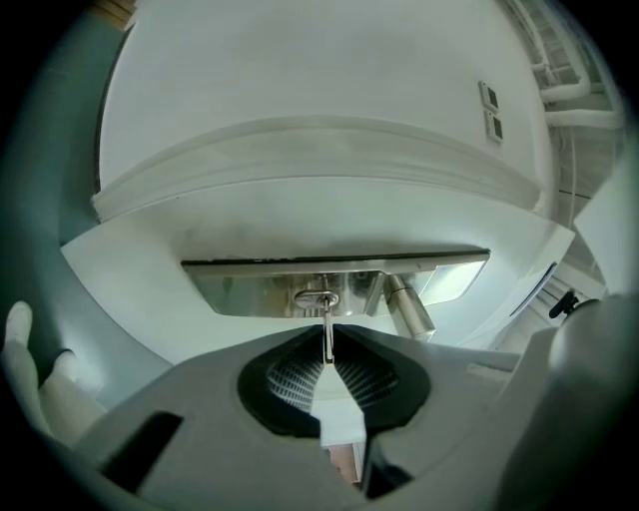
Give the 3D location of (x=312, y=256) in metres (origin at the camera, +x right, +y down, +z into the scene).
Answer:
(-0.006, 0.002, 0.098)

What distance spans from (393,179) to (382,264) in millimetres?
57

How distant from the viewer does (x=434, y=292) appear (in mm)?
124

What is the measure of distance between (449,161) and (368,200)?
55mm

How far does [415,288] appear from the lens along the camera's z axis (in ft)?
0.375

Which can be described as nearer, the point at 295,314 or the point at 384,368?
the point at 384,368

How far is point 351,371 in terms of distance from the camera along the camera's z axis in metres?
0.087

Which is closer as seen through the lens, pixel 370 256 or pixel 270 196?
pixel 270 196

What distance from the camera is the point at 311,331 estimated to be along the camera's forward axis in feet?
0.314

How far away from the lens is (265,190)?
0.227 ft

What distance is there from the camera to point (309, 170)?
2.57 inches

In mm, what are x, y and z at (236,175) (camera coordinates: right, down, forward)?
(-41, -38, 63)

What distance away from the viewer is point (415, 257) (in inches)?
4.10

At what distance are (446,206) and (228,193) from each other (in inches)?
5.09

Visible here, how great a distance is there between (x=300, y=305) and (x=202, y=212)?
9.9 cm

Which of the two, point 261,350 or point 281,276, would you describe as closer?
point 261,350

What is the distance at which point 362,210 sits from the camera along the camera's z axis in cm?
7.9

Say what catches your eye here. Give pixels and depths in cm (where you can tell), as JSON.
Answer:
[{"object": "thin metal key", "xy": [326, 334]}, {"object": "plate", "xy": [250, 284], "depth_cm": 10.4}]
